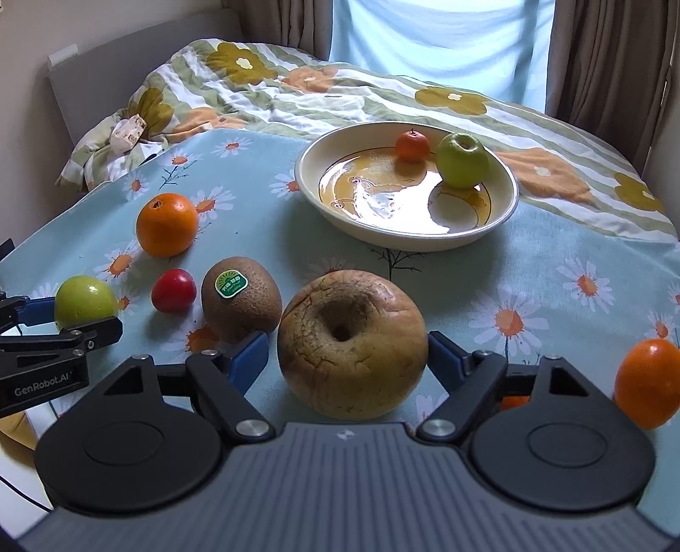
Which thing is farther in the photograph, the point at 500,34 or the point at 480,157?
the point at 500,34

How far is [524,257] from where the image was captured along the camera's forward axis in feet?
0.758

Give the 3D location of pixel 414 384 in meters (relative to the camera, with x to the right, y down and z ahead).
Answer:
(0.027, 0.048, 0.114)

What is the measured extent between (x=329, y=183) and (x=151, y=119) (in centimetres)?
95.4

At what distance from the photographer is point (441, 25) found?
3.661ft

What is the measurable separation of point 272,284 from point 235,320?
3.1 centimetres

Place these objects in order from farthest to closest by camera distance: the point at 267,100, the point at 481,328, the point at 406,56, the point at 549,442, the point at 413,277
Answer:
the point at 406,56
the point at 267,100
the point at 413,277
the point at 481,328
the point at 549,442

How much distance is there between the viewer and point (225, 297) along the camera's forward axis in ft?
0.556

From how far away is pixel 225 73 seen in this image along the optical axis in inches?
39.64

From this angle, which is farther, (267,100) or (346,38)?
(346,38)

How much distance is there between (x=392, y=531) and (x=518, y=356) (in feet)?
0.579

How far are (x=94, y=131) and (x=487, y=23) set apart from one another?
167.8cm

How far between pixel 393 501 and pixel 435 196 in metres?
0.267

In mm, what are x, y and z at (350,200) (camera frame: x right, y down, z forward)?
(6, -54, 273)

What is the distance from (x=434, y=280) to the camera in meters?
0.218

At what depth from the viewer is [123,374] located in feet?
0.234

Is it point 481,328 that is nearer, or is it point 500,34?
point 481,328

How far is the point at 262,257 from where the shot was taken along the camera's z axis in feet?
0.781

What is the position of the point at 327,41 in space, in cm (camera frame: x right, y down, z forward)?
(-8.7, -115.3, 136.5)

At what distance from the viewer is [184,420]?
5.5 cm

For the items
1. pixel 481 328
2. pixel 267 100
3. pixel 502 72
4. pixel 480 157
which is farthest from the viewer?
pixel 502 72

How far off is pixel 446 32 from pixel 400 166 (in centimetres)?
133.5

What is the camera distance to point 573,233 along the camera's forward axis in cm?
25.1
